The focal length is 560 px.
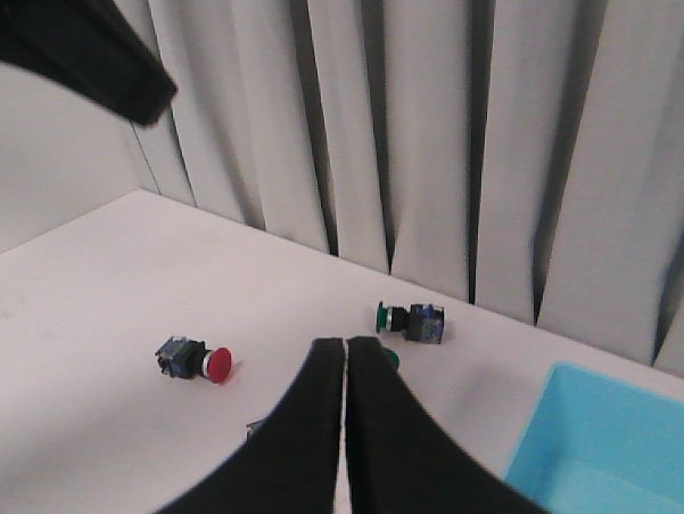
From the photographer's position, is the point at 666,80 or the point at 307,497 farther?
the point at 666,80

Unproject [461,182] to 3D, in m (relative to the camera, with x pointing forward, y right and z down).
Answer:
(0.618, 0.132, -0.082)

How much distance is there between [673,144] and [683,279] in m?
0.15

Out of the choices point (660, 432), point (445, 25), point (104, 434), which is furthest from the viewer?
point (104, 434)

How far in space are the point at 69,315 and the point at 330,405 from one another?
0.75 m

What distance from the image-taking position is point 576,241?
56.5cm

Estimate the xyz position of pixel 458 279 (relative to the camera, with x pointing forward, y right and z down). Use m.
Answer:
(0.700, 0.145, 0.028)

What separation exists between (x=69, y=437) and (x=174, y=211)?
18.00 inches

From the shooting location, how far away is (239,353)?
0.66 meters

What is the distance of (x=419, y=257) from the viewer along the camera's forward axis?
2.347ft

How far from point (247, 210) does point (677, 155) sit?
2.019ft

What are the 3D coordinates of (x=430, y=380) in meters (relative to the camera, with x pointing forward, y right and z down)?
(0.606, 0.095, 0.132)

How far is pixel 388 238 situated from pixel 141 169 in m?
0.49

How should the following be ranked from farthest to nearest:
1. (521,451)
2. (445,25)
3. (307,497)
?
(445,25), (521,451), (307,497)

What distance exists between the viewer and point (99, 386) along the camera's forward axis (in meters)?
0.63

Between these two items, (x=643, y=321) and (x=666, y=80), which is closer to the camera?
(x=666, y=80)

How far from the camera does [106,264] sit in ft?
2.74

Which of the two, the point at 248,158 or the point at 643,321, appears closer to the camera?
the point at 643,321

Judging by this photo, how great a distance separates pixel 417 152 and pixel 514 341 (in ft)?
0.80

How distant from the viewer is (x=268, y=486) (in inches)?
2.54

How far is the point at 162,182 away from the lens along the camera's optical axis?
3.210 ft

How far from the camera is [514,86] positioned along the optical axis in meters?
0.51

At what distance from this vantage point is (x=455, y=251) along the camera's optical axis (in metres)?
0.67
